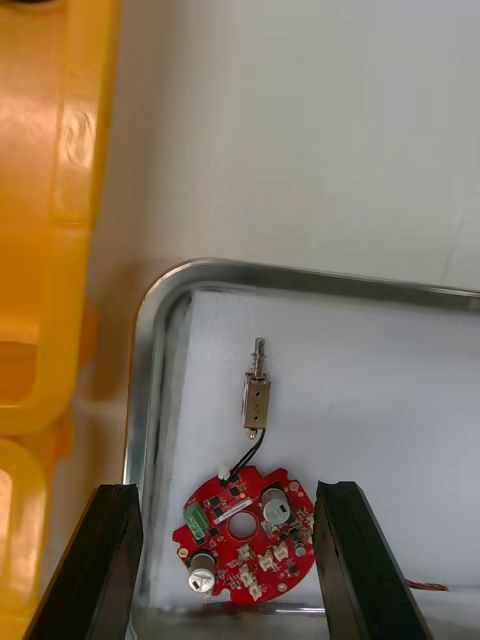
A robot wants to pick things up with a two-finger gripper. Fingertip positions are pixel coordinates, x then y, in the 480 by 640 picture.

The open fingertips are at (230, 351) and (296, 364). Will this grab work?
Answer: No

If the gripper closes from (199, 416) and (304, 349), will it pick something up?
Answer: Yes

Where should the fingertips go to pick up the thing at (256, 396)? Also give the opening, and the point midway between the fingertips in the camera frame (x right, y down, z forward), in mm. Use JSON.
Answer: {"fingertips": [[226, 380], [284, 386]], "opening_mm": 36, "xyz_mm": [15, 44, 239]}

